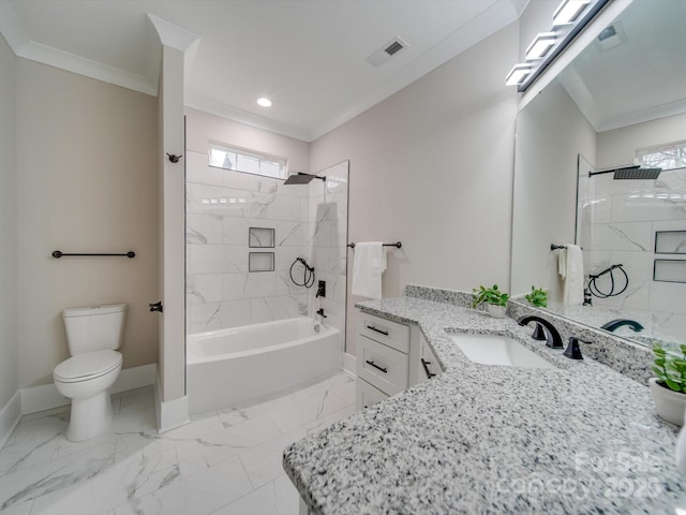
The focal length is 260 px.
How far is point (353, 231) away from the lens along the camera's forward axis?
2703 mm

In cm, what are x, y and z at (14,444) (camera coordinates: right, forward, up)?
(-204, 161, -116)

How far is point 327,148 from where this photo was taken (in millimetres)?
3066

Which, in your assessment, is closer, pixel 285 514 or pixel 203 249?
pixel 285 514

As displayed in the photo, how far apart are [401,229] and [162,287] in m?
1.90

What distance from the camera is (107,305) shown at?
2.17m

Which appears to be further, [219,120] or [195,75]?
[219,120]

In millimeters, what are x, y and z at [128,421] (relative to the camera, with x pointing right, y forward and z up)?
(-1545, 1860, -1175)

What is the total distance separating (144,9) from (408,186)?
2082 mm

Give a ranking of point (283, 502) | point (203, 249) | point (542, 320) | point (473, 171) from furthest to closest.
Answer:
point (203, 249)
point (473, 171)
point (283, 502)
point (542, 320)

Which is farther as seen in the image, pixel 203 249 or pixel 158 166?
pixel 203 249

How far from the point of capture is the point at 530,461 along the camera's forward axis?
470mm

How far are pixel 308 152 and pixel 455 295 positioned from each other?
8.38 ft

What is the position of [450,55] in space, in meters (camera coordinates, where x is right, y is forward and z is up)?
(0.77, 1.86, 1.45)

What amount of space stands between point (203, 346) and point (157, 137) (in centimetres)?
196

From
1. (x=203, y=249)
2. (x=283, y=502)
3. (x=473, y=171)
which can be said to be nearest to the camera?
(x=283, y=502)

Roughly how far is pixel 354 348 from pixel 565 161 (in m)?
2.19

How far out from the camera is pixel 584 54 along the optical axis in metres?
1.08

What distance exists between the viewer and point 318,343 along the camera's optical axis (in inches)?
101

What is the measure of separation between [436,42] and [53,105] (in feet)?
9.49

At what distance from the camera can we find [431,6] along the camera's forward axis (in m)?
1.55

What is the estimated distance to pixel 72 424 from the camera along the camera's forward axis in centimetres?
167

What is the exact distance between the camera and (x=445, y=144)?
1.92 meters
